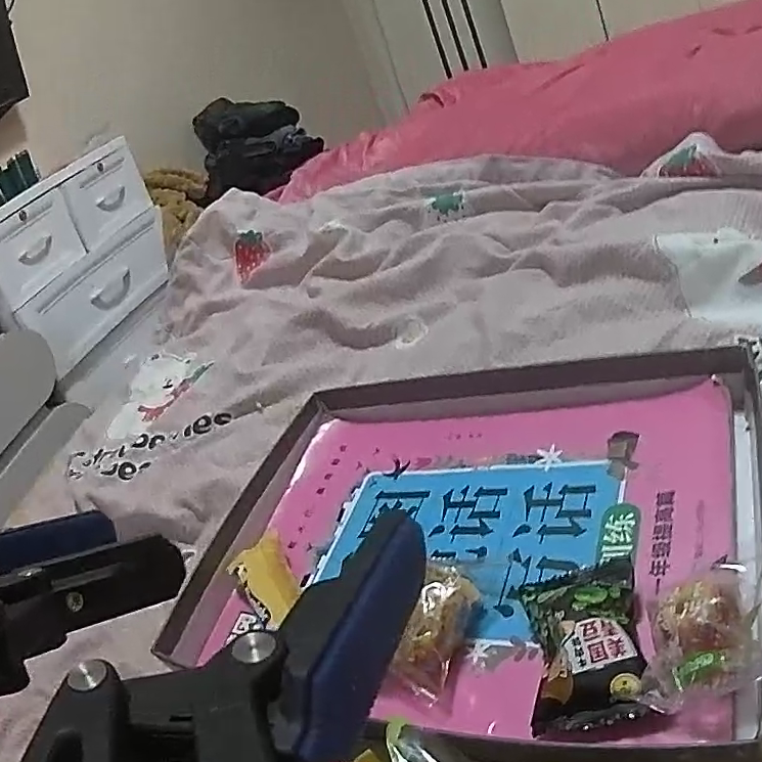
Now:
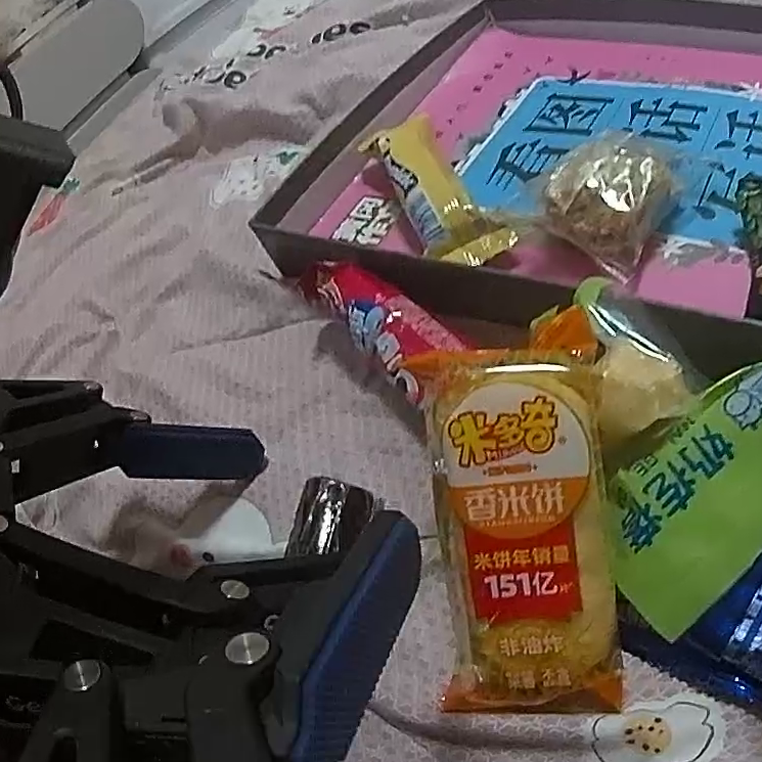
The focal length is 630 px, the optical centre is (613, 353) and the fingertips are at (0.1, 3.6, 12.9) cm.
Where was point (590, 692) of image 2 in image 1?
out of view
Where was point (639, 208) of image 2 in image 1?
[437, 633]
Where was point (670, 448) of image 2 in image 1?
out of view
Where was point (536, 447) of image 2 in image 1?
out of view
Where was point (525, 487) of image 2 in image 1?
out of view
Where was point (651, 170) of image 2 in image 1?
[445, 592]
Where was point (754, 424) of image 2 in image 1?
out of view
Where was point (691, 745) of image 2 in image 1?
out of view
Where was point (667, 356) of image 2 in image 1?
out of view
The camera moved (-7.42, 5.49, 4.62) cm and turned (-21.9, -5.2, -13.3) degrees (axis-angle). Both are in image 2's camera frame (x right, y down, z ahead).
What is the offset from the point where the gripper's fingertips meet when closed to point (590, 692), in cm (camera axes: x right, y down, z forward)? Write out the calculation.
Match in image 1: out of view, so can't triangulate
Estimated depth ≈ 14.0 cm
Right of the camera ≈ -0.6 cm
Down from the camera ≈ 8.4 cm
From the fingertips = (right, down, depth) − fingertips = (-0.6, 8.4, 14.0) − (0.1, 3.6, 12.9) = (-0.7, 4.8, 1.1) cm
Between the fingers? no
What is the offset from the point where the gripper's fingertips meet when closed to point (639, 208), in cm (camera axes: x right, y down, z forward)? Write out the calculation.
Match in image 1: (437, 633)
Lens distortion: too large to triangulate
Estimated depth ≈ 22.0 cm
Right of the camera ≈ 1.0 cm
Down from the camera ≈ -5.2 cm
From the fingertips = (right, down, depth) − fingertips = (1.0, -5.2, 22.0) − (0.1, 3.6, 12.9) = (0.9, -8.8, 9.1) cm
Between the fingers? no
